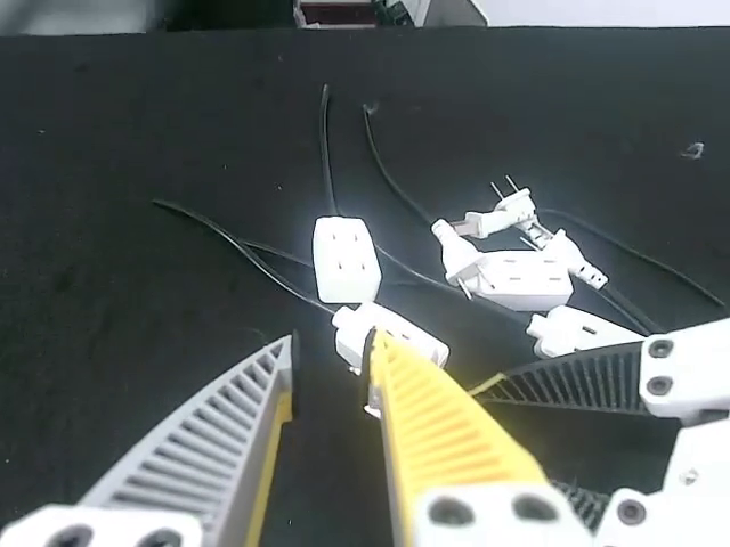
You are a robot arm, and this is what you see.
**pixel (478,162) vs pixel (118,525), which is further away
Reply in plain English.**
Between pixel (118,525) and pixel (478,162), the one that lies farther from the camera is pixel (478,162).

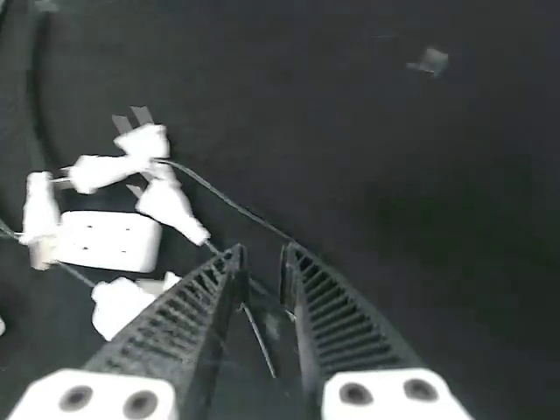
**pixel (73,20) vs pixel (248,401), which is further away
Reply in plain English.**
Between pixel (248,401) and pixel (73,20), the one that lies farther from the camera is pixel (73,20).

